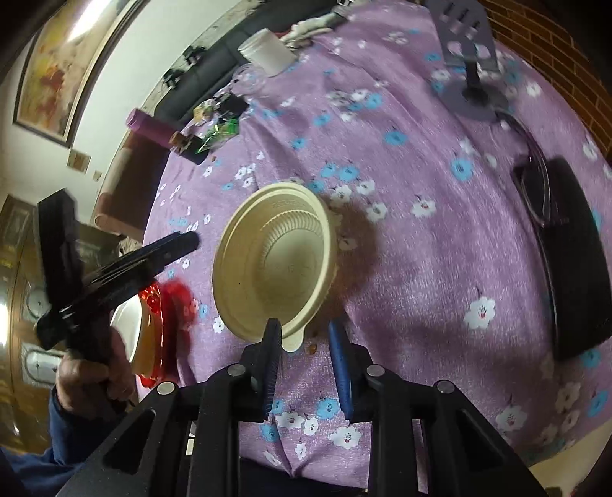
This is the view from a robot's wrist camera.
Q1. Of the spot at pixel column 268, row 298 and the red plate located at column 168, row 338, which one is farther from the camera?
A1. I'd go with the red plate located at column 168, row 338.

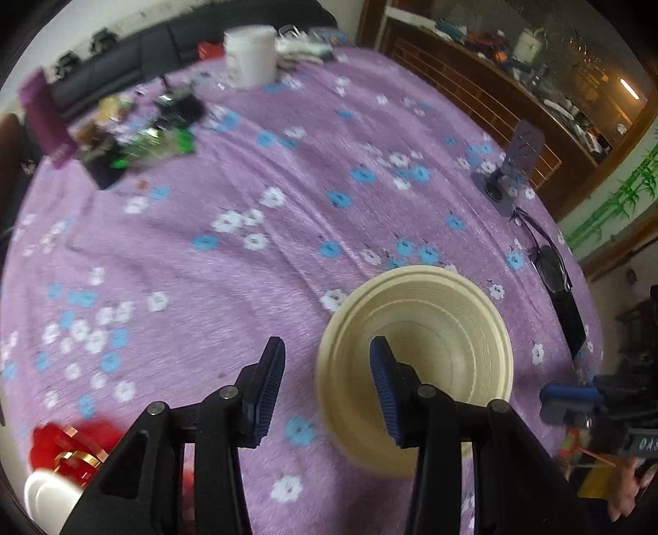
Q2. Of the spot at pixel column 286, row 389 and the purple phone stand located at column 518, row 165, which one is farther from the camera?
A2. I'd go with the purple phone stand located at column 518, row 165.

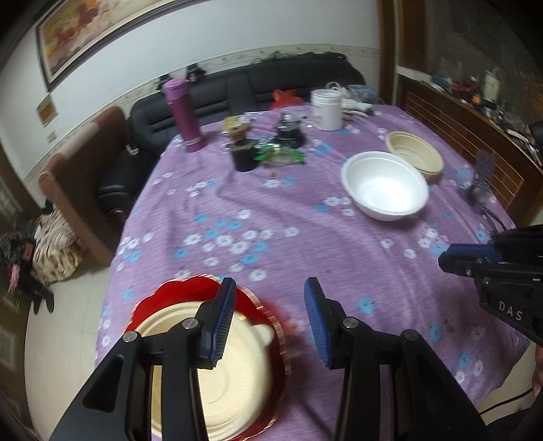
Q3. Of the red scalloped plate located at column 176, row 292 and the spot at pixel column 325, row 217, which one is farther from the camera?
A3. I'd go with the spot at pixel column 325, row 217.

